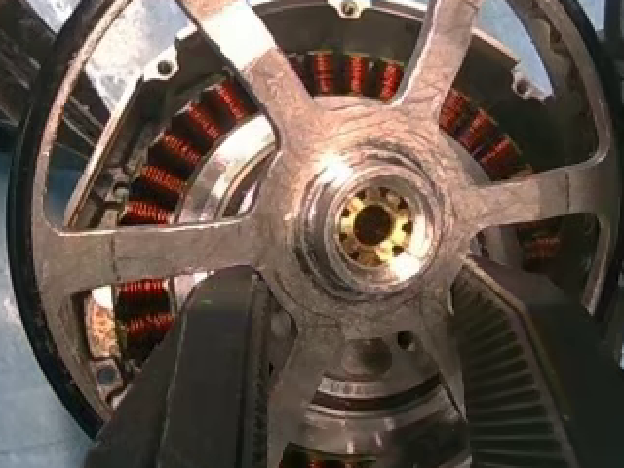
The photo places the spoked rotor at (371,229) at a depth of 9.5 cm.
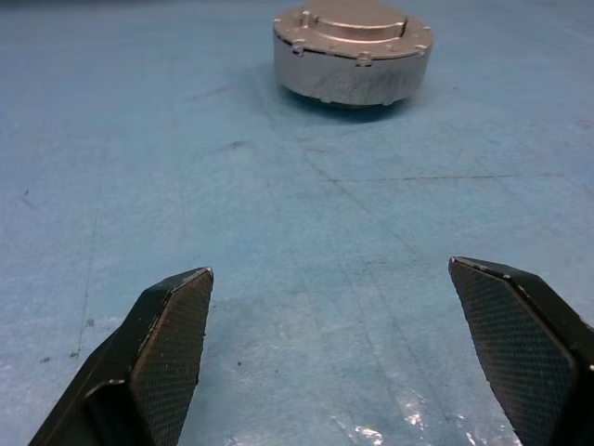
The photo places the lid at (355,21) at a depth of 20.1 cm.
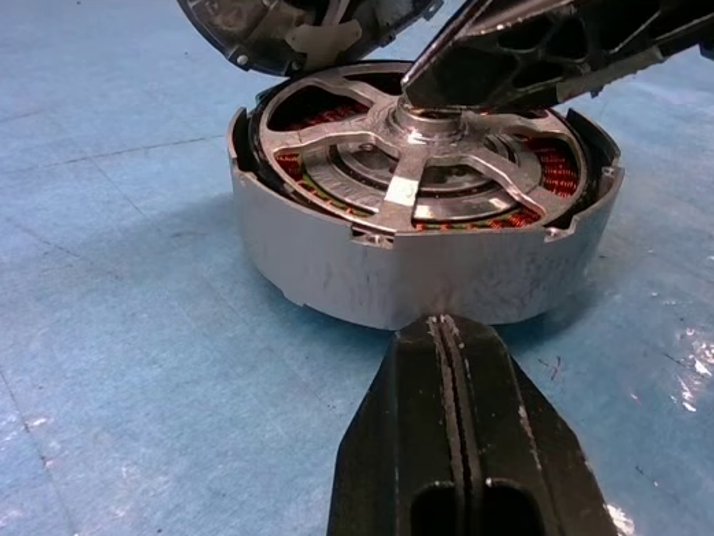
The photo places the silvery spoked rotor at (409,167) at a depth of 11.1 cm.
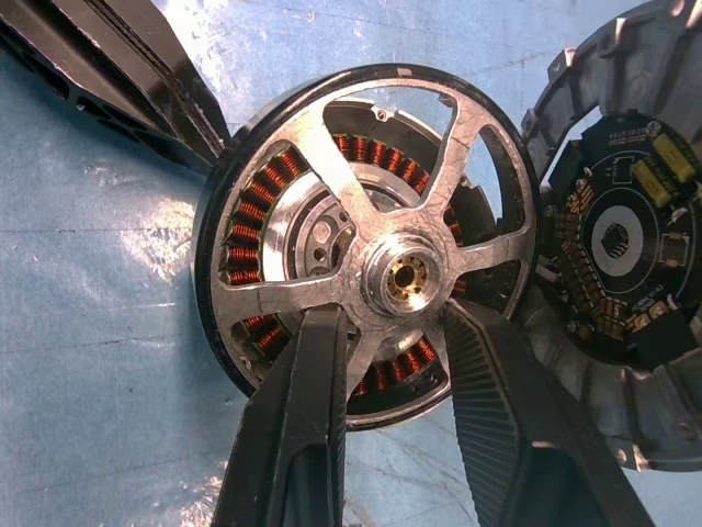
The photo places the spoked rotor at (373,247) at a depth of 9.2 cm.
